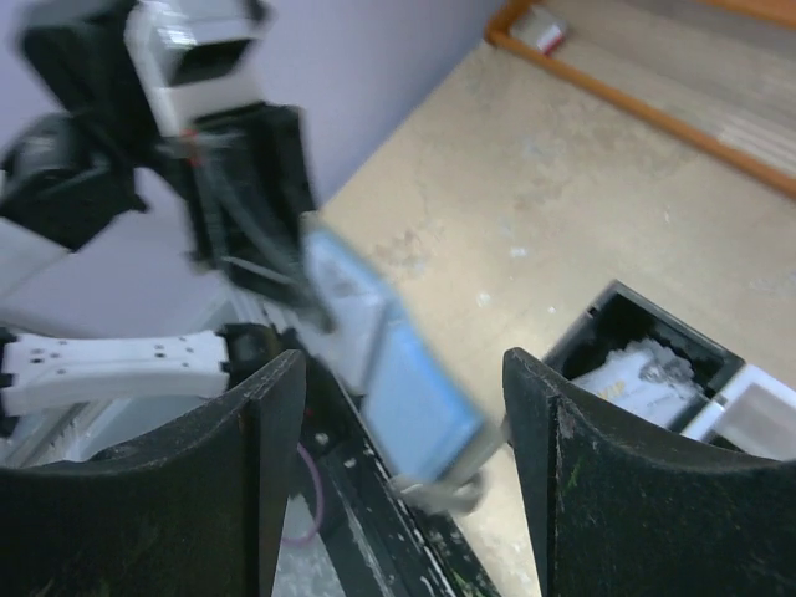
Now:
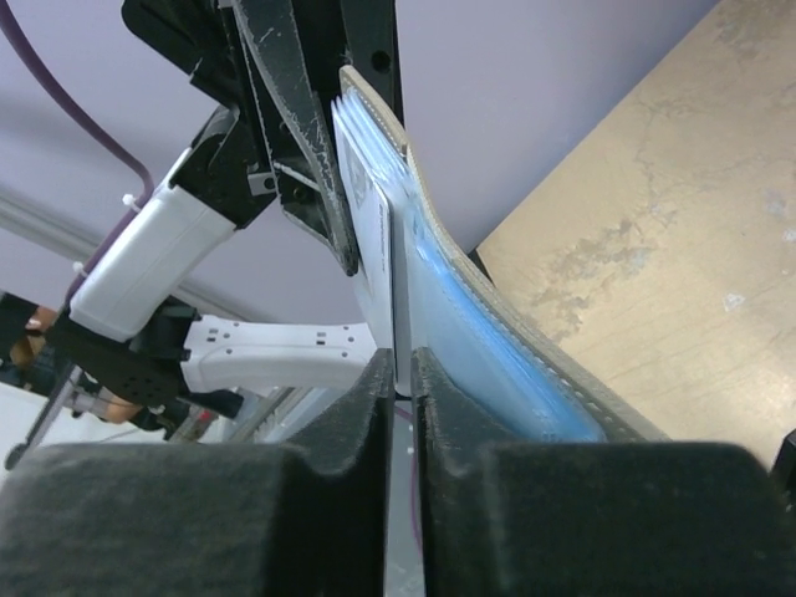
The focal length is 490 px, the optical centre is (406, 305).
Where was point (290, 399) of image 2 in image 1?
[91, 409]
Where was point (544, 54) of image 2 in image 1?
[337, 83]
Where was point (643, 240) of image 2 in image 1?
[422, 249]
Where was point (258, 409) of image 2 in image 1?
[43, 423]
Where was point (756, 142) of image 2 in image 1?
[493, 179]
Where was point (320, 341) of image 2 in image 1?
[158, 354]
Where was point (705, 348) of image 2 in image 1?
[467, 333]
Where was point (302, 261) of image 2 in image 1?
[105, 268]
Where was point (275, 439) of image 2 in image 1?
[79, 451]
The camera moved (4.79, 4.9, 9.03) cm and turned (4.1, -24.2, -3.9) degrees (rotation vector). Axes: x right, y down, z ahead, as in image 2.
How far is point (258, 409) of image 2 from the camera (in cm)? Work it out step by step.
Match in image 1: (43, 423)
Lens distortion: small
With the camera's turn undone = (43, 423) rotated by (-4.1, 24.2, 3.9) degrees = (289, 421)
Shift in x = 289 − 258 = 31 px
Pixels from centre = 289 − 406 = -117 px
Depth = (focal length × move right − pixels from centre × move ahead) / shift = (490 × 4.79 − (-117) × 9.03) / 31 = (2347.1 − (-1056.51)) / 31 = 3403.61 / 31 = 109.8 cm
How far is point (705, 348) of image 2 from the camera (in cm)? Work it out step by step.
Match in image 1: (467, 333)
Lens distortion: small
With the camera's turn undone = (467, 333) rotated by (-4.1, 24.2, 3.9) degrees = (701, 389)
Shift in y = 389 − 348 = 41 px
Pixels from centre = 389 − 305 = 84 px
Depth = (focal length × move down − pixels from centre × move ahead) / shift = (490 × 4.9 − 84 × 9.03) / 41 = (2401 − 758.52) / 41 = 1642.48 / 41 = 40.1 cm
